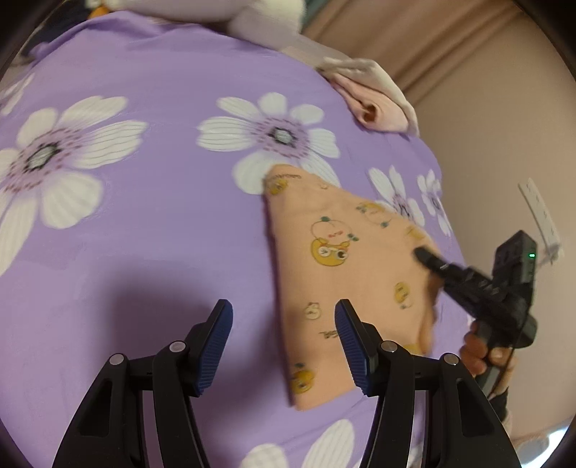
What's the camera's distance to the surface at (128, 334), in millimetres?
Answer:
The camera is 114 millimetres from the surface at (128, 334).
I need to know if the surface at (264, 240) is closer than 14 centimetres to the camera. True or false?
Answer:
false
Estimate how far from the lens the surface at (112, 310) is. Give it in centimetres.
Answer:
It's roughly 11.4 centimetres from the lens.
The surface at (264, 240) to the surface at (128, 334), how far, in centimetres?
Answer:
They're about 14.4 centimetres apart.
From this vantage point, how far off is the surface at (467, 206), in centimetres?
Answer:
Roughly 84.1 centimetres from the viewpoint.
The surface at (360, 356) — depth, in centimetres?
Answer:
7.5 centimetres or so.
